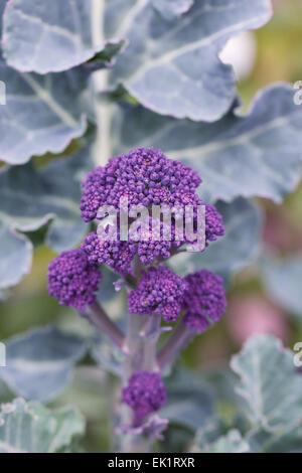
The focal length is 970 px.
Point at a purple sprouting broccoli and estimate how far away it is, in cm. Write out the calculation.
Location: (143, 275)
Opposite edges: (139, 148), (147, 434)
Span in the image = √((147 - 139)² + (434 - 148)²) = 286 px
Actual span ≈ 12.8 cm
Depth = focal length × actual span / span in the image = 970 × 12.8 / 286 = 43.4 cm
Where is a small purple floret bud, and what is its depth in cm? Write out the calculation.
Location: (73, 279)
Opposite edges: (63, 252), (84, 309)
Span in the image = √((84 - 63)² + (309 - 252)²) = 61 px
Actual span ≈ 2.8 cm
Depth = focal length × actual span / span in the image = 970 × 2.8 / 61 = 44.5 cm
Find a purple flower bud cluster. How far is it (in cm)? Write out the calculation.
Location: (146, 191)
Opposite edges: (82, 212), (212, 205)
Span in the image = √((212 - 82)² + (212 - 205)²) = 130 px
Actual span ≈ 5.7 cm
Depth = focal length × actual span / span in the image = 970 × 5.7 / 130 = 42.5 cm
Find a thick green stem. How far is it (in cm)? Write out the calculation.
Location: (139, 362)
Opposite edges: (131, 452), (143, 316)
Span in the image = √((143 - 131)² + (452 - 316)²) = 137 px
Actual span ≈ 6.7 cm
Depth = focal length × actual span / span in the image = 970 × 6.7 / 137 = 47.4 cm
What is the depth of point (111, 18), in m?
0.528
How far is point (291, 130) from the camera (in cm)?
51.8
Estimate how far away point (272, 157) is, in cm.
52.2
